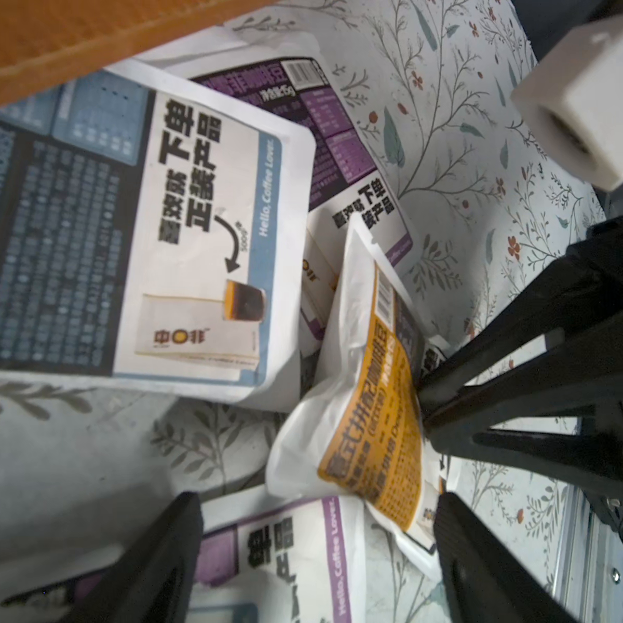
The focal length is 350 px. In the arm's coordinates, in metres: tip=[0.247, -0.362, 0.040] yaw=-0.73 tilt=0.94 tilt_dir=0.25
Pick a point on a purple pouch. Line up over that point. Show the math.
Purple pouch: pixel (292, 556)
Going straight down, the gripper lands at: (291, 500)
Error right in the image ≈ 0.011 m
Error up in the image ≈ -0.020 m
Image right, in the arm's axes = (cos(yaw), sin(yaw)) = (cos(-0.73), sin(-0.73)) = (0.745, -0.667)
Image up, in the arm's axes = (-sin(yaw), cos(yaw)) = (0.667, 0.745)
Move = error right × image right + error up × image up = 0.011 × (0.745, -0.667) + (-0.020) × (0.667, 0.745) = (-0.005, -0.022) m
New position = tip + move = (0.247, -0.362) + (-0.005, -0.022) = (0.242, -0.384) m
Length of the move = √((-0.005)² + (-0.022)²) = 0.023 m
Lined up to begin with (within 0.02 m)? 0.023 ≥ 0.02, so no
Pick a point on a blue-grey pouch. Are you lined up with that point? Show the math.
Blue-grey pouch: pixel (195, 243)
Going straight down, the gripper lands at: (291, 500)
Error right in the image ≈ -0.035 m
Error up in the image ≈ 0.068 m
Image right, in the arm's axes = (cos(yaw), sin(yaw)) = (cos(-0.73), sin(-0.73)) = (0.745, -0.667)
Image up, in the arm's axes = (-sin(yaw), cos(yaw)) = (0.667, 0.745)
Move = error right × image right + error up × image up = -0.035 × (0.745, -0.667) + 0.068 × (0.667, 0.745) = (0.019, 0.074) m
New position = tip + move = (0.247, -0.362) + (0.019, 0.074) = (0.266, -0.288) m
Length of the move = √(0.019² + 0.074²) = 0.076 m
Lined up (within 0.02 m)? 0.076 ≥ 0.02, so no
